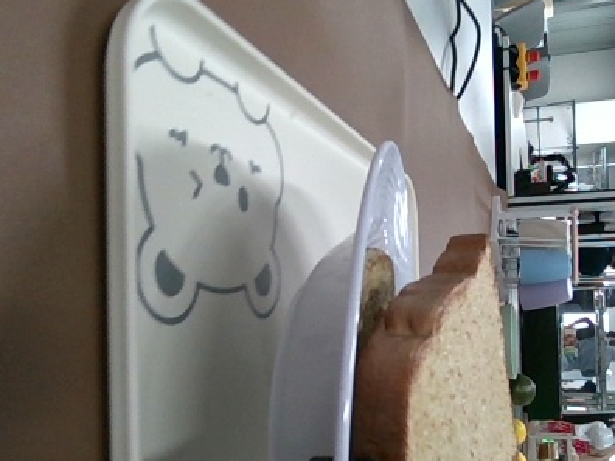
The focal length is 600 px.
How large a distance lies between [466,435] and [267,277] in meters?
0.121

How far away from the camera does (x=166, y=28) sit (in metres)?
0.224

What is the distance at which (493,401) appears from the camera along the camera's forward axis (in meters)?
0.229

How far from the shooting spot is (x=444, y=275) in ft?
0.728

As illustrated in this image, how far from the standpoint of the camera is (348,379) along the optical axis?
15.2cm

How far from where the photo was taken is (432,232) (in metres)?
0.653

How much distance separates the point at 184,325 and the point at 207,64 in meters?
0.103

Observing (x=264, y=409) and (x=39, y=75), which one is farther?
(x=264, y=409)

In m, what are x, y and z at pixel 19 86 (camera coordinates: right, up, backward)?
(-0.073, 0.036, -0.167)

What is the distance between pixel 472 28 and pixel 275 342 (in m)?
0.978

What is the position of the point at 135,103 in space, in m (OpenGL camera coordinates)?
(-0.054, 0.040, -0.205)

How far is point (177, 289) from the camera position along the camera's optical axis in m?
0.217

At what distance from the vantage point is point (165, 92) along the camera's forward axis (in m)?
0.221

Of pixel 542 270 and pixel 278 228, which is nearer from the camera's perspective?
pixel 278 228

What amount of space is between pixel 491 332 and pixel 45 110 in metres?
0.172

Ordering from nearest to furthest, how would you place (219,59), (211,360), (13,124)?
(13,124) → (211,360) → (219,59)

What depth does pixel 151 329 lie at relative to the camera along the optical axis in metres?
0.201

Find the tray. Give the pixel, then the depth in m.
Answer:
[187, 374], 0.217 m
